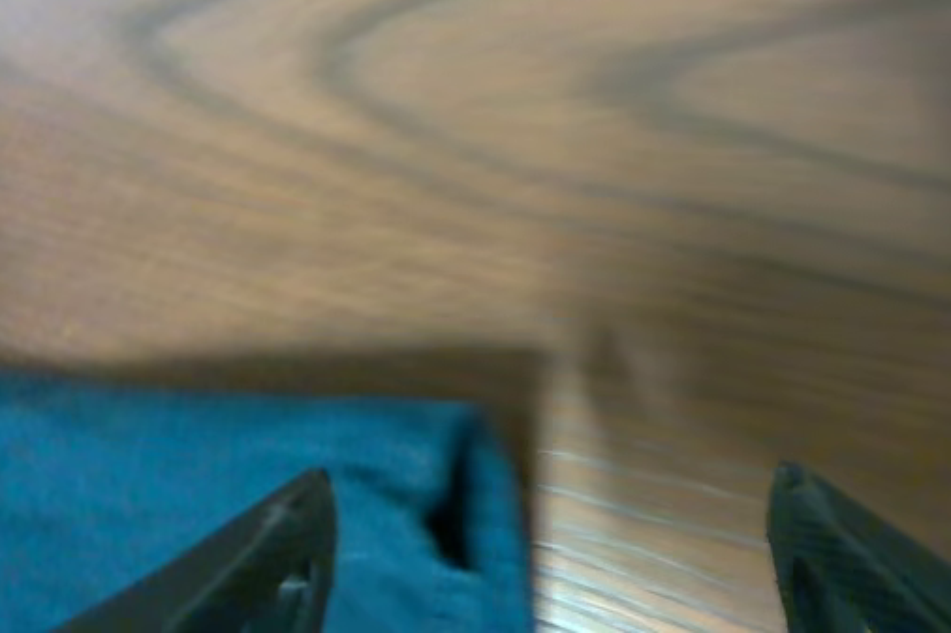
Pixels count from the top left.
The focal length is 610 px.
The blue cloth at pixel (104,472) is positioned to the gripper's left.
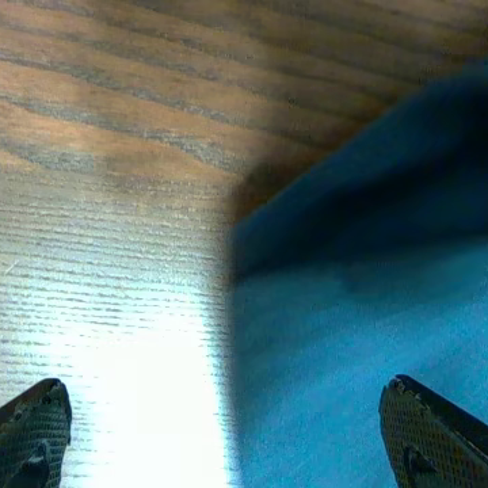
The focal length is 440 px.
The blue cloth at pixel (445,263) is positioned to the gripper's right.
